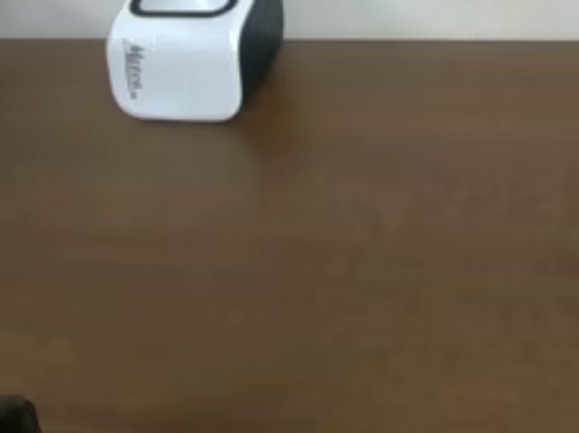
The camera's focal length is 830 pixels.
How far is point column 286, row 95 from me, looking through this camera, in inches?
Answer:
22 in
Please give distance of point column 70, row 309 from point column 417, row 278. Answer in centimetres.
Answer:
16 cm
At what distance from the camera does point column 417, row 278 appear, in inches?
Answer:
15 in
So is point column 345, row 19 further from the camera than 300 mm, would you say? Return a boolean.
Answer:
true
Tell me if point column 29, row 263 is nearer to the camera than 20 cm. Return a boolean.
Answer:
false
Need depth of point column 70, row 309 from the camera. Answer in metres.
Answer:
0.41 m
